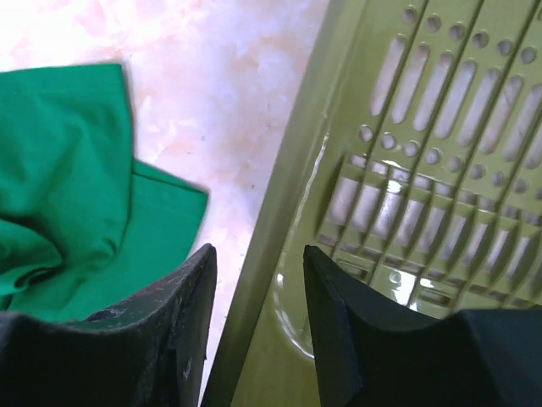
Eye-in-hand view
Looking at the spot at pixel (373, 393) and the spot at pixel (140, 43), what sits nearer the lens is the spot at pixel (373, 393).
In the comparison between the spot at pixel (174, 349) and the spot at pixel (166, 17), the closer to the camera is the spot at pixel (174, 349).
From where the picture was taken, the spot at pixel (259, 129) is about 24.1cm away.
